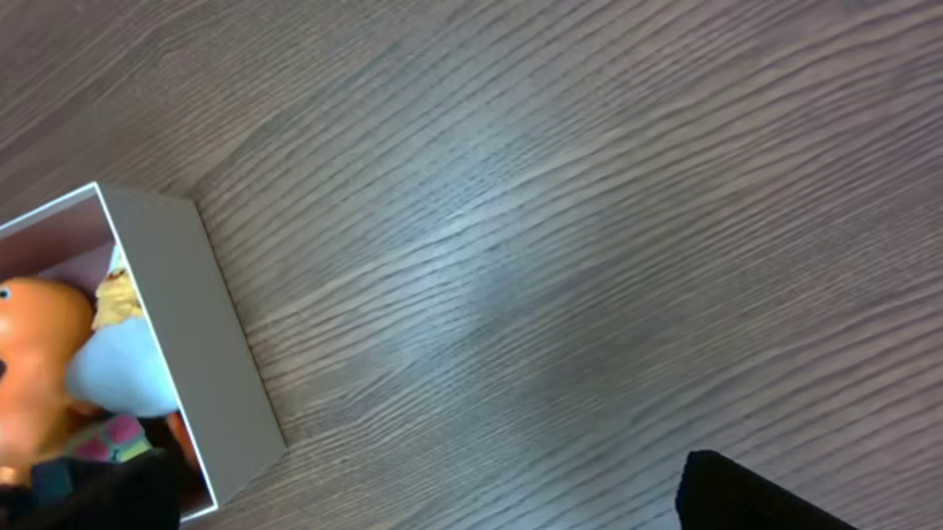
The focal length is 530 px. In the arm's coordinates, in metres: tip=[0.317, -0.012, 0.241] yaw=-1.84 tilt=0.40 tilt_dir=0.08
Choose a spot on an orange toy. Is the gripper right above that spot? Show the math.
Orange toy: pixel (29, 320)
Where the gripper would land: (478, 323)
Error right in the picture ~ -0.286 m
Error up in the picture ~ 0.000 m
Picture right, in the arm's axes = (cos(yaw), sin(yaw)) = (cos(-1.84), sin(-1.84)) = (-0.266, -0.964)
Picture up, in the arm's axes = (-sin(yaw), cos(yaw)) = (0.964, -0.266)
Move = error right * picture right + error up * picture up = -0.286 * (-0.266, -0.964) + 0.000 * (0.964, -0.266) = (0.076, 0.276) m
New position = tip + move = (0.317, -0.012) + (0.076, 0.276) = (0.393, 0.264) m
Length of the move = sqrt(0.076**2 + 0.276**2) = 0.286 m
Lined up (within 0.02 m)? 0.286 >= 0.02, so no
